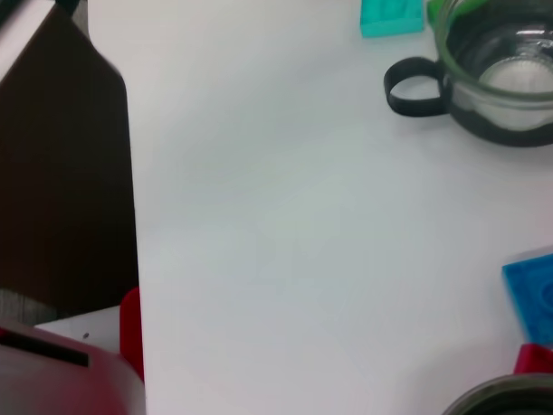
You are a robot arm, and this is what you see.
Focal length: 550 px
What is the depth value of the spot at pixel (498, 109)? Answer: I'd say 21.5 cm.
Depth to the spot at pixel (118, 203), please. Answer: I'd say 92.2 cm.
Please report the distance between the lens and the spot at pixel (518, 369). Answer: Approximately 20.5 cm.
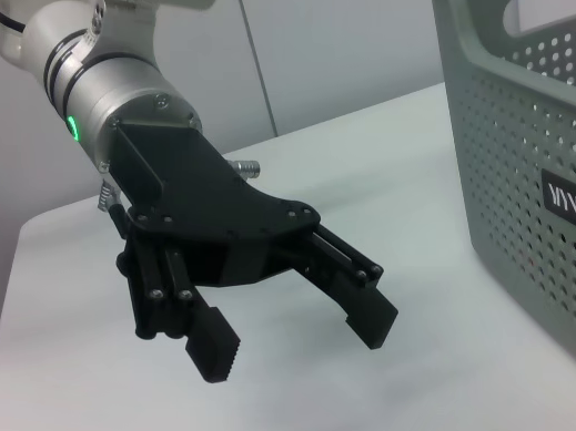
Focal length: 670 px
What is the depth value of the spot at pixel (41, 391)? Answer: I'd say 45.4 cm.
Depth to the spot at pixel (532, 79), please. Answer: I'd say 29.6 cm.
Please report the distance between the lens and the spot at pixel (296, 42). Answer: Approximately 76.1 cm.
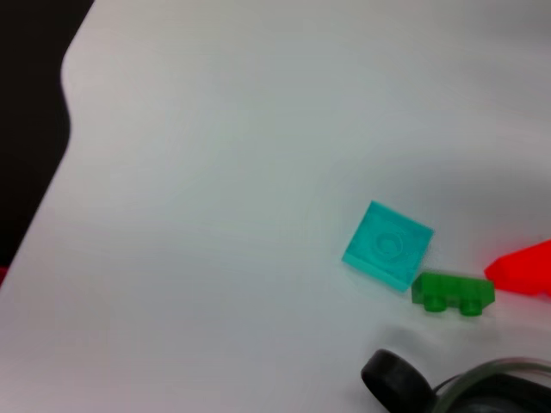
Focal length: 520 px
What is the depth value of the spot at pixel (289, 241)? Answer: I'd say 24.4 cm.
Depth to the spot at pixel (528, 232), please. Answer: I'd say 25.6 cm.
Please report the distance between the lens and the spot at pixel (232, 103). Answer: Approximately 27.9 cm.
